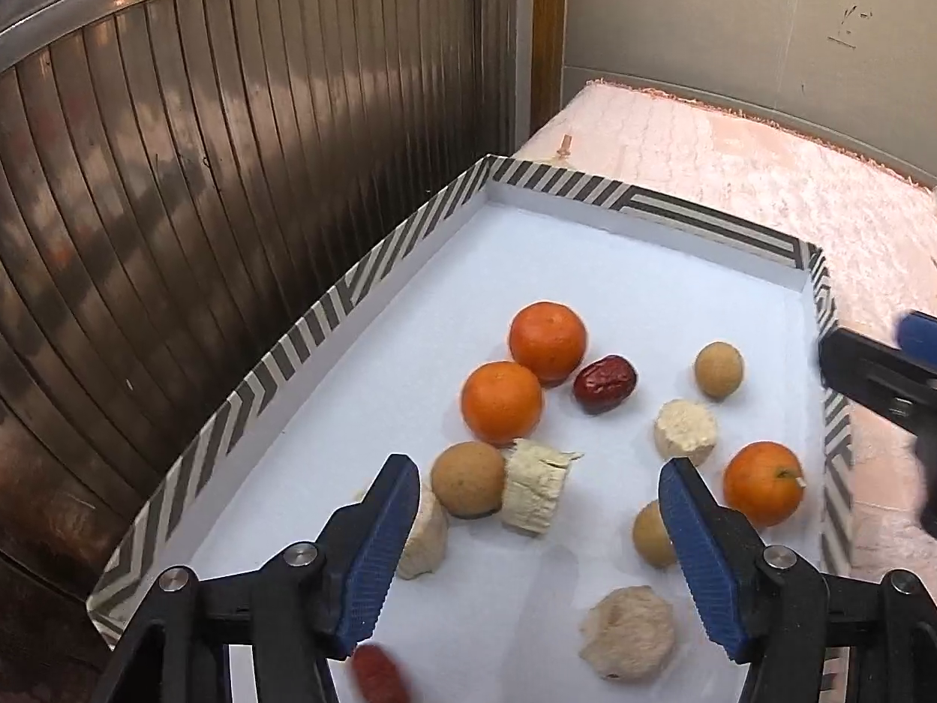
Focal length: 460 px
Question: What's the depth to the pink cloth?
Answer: 35.8 centimeters.

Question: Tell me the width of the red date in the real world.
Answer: 2.8 centimeters.

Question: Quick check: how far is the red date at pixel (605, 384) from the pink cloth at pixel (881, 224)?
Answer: 39.0 centimeters.

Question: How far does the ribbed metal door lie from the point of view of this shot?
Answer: 21.2 centimeters.

